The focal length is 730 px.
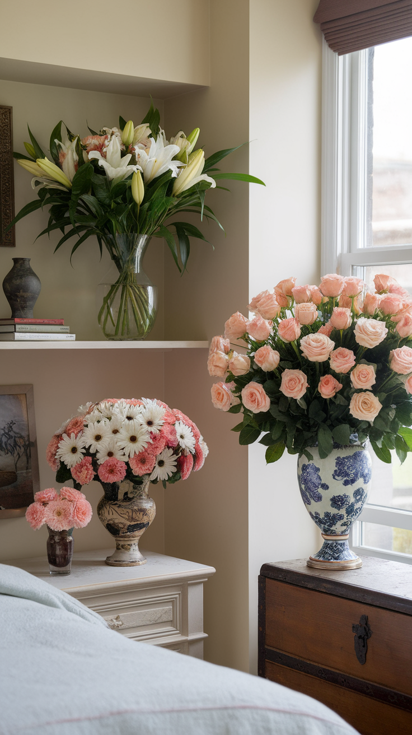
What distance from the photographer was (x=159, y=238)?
8.82 ft

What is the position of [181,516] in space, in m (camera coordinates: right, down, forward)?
(-0.09, 0.53, 2.60)

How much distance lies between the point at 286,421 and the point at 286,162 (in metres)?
0.95

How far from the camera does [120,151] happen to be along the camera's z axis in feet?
6.79

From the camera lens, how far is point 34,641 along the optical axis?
95cm

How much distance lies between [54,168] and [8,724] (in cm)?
176

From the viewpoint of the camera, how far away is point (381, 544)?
2342 millimetres

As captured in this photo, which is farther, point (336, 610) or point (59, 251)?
point (59, 251)

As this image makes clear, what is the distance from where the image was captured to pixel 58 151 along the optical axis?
2215mm

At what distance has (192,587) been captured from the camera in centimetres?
216

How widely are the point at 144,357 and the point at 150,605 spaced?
2.98 feet

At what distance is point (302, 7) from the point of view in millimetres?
2375

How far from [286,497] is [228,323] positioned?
0.69 metres

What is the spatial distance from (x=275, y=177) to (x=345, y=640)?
1.40 metres

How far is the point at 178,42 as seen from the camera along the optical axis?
2.37m

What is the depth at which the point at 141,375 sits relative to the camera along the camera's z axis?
8.64 feet

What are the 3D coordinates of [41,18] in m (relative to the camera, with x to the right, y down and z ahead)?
(-0.49, -1.03, 2.16)

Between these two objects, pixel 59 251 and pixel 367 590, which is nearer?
pixel 367 590

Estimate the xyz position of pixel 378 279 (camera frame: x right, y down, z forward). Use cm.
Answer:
(45, -23, 190)

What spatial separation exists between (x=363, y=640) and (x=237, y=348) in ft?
3.12
